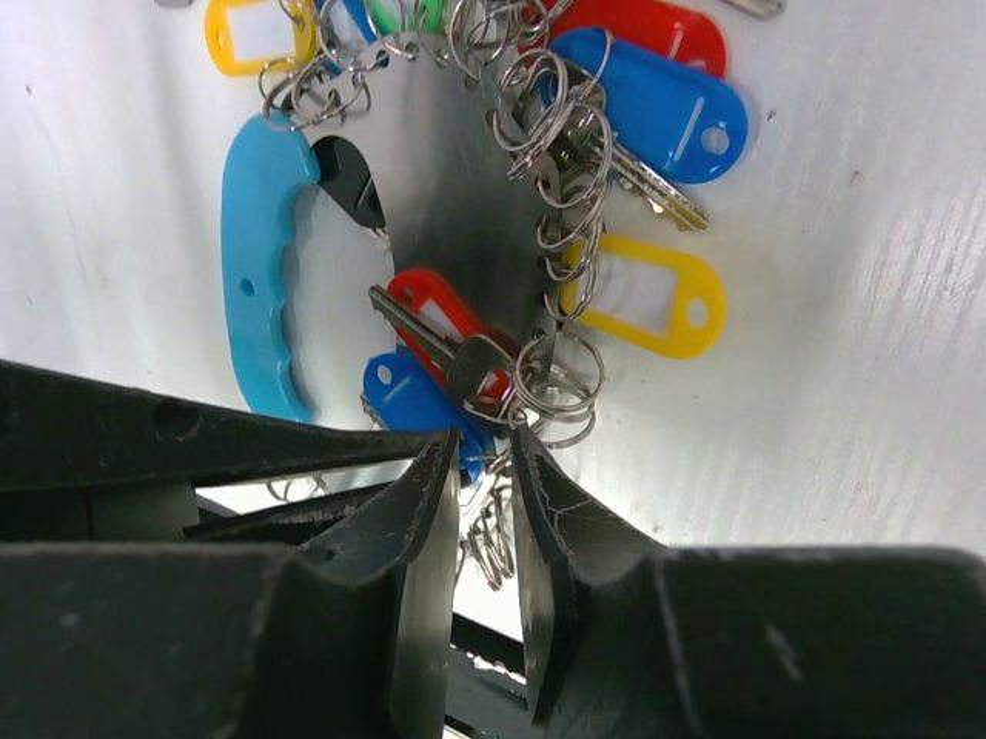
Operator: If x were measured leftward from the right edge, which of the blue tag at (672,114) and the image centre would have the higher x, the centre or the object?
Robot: the centre
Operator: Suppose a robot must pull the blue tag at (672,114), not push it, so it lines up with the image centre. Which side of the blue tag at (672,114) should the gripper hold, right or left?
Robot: left
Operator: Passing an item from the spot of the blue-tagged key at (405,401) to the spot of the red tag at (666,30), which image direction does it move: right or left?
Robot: right
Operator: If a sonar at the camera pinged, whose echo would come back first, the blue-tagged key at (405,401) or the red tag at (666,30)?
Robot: the red tag
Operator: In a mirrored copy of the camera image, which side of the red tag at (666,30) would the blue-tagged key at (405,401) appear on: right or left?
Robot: right
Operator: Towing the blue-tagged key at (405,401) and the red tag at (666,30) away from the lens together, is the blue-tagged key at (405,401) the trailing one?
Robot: no
